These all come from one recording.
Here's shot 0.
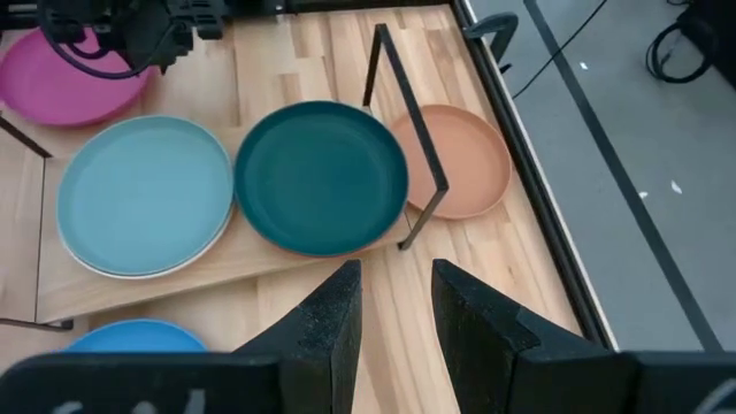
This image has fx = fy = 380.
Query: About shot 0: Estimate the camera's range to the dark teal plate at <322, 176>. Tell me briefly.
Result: The camera is separated from the dark teal plate at <322, 176> by 43 centimetres.
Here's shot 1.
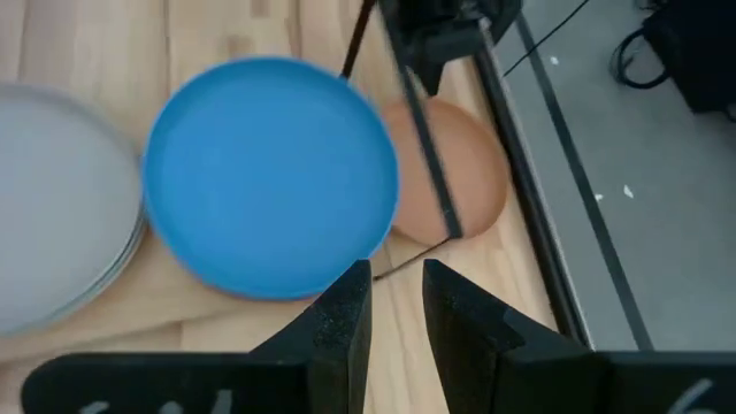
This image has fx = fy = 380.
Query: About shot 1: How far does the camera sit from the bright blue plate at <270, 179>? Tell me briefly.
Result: The bright blue plate at <270, 179> has a depth from the camera of 31 centimetres.
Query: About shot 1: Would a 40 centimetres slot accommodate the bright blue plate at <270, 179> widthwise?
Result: yes
